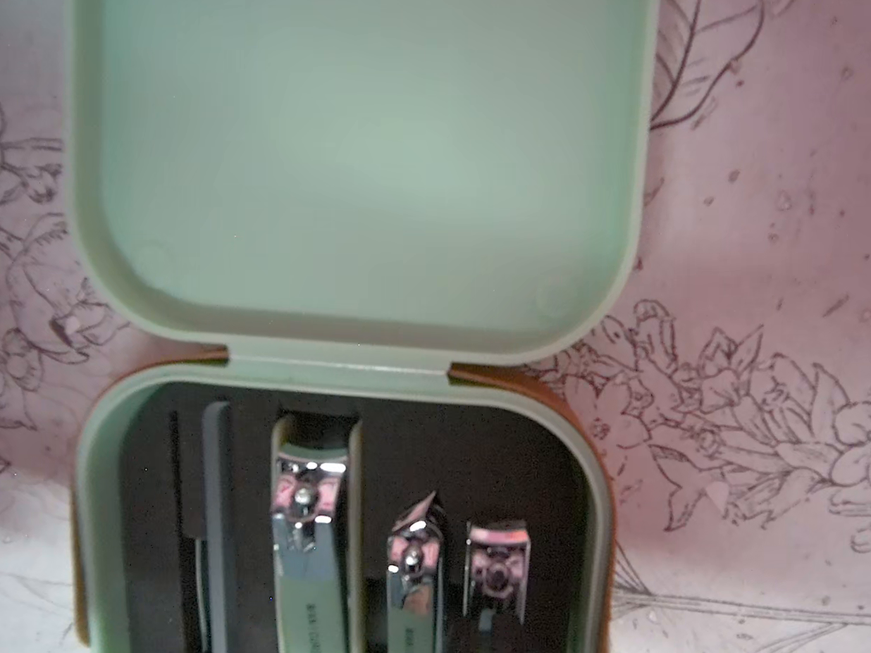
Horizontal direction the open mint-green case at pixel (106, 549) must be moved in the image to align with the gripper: right.
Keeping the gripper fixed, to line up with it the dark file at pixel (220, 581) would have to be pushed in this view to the right.
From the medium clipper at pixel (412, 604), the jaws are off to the right as seen in the photo.
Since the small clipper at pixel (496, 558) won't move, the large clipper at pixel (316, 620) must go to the right in the image to meet it.
